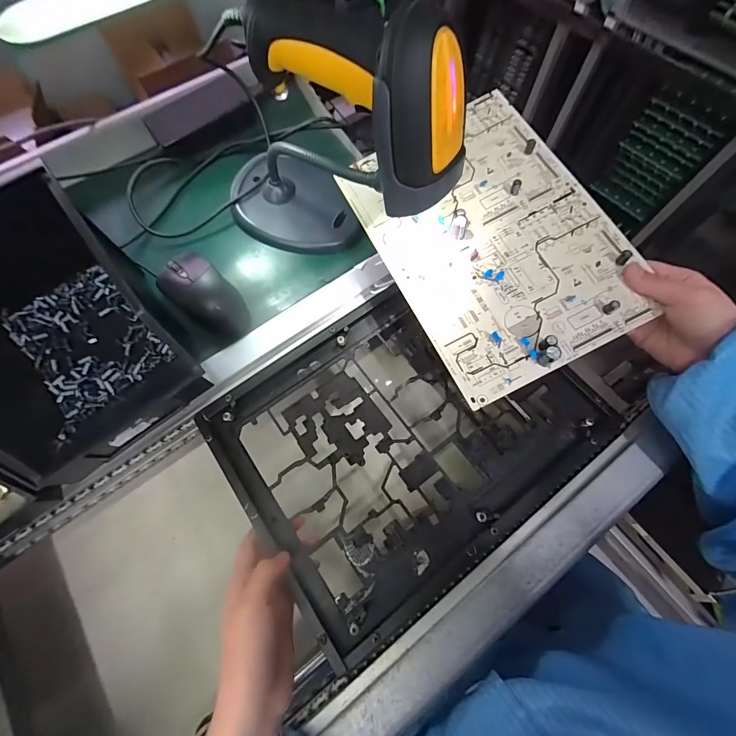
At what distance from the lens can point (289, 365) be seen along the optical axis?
0.368 meters

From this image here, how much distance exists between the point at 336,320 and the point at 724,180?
30.32 inches

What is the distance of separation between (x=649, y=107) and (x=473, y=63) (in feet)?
1.628

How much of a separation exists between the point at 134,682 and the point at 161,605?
7.0 centimetres

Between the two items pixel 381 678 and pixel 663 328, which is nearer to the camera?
pixel 381 678

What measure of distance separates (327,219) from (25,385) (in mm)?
353

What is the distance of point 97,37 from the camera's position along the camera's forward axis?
125.1 cm

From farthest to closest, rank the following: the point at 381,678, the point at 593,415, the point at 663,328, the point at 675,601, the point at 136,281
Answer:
the point at 675,601 → the point at 136,281 → the point at 593,415 → the point at 663,328 → the point at 381,678

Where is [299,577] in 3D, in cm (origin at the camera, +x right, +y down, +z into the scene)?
(-6.0, 18.3, 29.7)

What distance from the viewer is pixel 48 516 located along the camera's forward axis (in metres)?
0.326

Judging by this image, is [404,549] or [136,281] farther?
[136,281]

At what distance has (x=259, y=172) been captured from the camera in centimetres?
41.7

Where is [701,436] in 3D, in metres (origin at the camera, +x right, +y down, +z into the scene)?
(0.261, 0.053, 0.266)

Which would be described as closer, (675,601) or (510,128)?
(510,128)

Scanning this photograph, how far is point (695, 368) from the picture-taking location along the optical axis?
0.843 feet

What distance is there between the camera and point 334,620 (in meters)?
0.284

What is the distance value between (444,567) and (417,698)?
9.0 centimetres

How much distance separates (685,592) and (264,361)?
1.043 metres

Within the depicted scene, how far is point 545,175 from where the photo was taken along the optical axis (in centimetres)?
33.5

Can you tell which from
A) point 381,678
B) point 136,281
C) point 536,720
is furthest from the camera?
point 136,281

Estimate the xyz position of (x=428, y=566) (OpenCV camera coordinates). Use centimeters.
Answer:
(5.2, 17.3, 29.6)

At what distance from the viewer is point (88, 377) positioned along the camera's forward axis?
0.350 meters

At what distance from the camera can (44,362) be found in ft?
1.163
